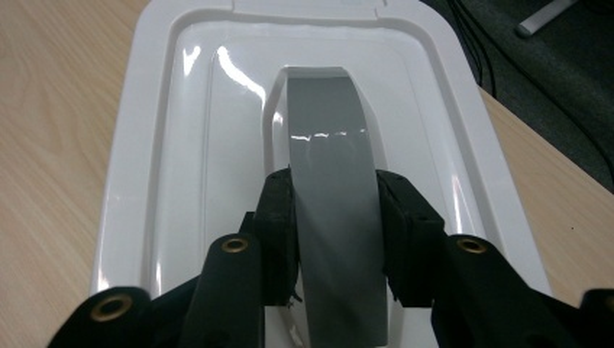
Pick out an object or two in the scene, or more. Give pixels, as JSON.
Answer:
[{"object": "lid", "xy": [174, 145]}, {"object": "grey handle", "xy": [326, 123]}]

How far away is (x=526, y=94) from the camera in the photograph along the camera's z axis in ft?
4.02

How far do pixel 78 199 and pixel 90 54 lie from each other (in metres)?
0.14

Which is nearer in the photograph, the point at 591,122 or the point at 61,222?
the point at 61,222

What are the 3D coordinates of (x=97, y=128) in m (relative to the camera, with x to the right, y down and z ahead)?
(-0.178, -0.039, 0.267)

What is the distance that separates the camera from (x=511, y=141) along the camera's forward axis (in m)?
0.32

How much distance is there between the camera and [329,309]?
3.43 inches

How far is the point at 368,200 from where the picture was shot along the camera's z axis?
0.09 metres

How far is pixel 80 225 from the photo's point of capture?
23.5 cm

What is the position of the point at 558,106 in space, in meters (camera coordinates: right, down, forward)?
(0.990, -0.264, 1.228)

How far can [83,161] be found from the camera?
0.25m

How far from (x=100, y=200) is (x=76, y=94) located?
0.11m

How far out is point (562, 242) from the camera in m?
0.28

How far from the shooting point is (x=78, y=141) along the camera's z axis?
260mm

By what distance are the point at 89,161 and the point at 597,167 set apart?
1.52m

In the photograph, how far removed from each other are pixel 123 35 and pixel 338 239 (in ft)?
1.07

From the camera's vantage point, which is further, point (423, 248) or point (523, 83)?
point (523, 83)

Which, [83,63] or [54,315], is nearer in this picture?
[54,315]
